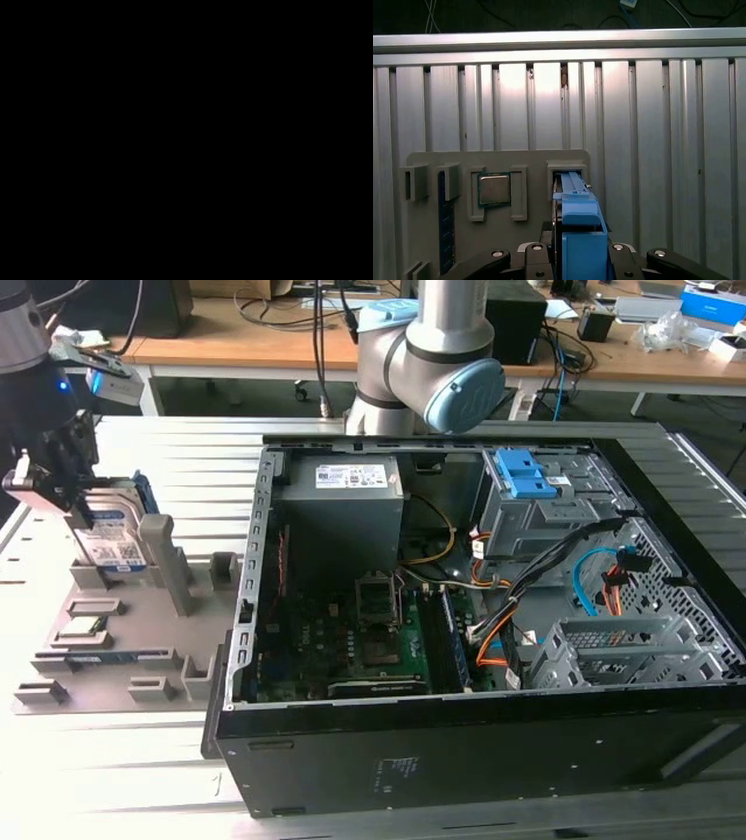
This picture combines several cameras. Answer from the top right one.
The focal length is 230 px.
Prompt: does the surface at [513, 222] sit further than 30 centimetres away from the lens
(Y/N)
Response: N

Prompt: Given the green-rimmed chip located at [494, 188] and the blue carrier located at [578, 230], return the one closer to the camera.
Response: Closer: the blue carrier

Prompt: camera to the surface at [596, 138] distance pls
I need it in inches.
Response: Around 10.7 inches.

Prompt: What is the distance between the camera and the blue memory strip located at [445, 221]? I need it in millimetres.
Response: About 246 millimetres.

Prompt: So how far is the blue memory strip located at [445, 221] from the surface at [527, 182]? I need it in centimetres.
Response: Approximately 9.6 centimetres.

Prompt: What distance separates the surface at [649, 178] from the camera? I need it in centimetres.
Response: 27.3 centimetres from the camera.

